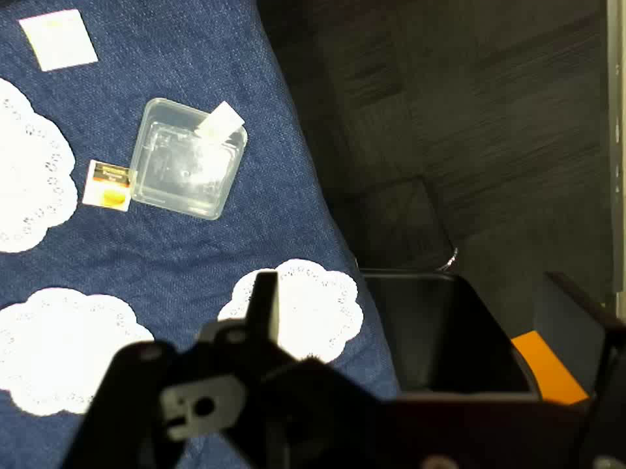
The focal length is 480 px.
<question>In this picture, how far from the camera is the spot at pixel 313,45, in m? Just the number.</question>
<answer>1.37</answer>
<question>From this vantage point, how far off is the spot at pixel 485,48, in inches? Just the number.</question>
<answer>58</answer>
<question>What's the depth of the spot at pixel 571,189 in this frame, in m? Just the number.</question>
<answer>1.78</answer>
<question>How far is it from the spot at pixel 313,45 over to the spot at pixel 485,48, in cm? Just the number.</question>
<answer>53</answer>
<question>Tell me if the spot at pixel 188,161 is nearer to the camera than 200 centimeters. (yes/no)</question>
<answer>yes</answer>
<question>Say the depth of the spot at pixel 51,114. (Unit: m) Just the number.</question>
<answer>0.60</answer>
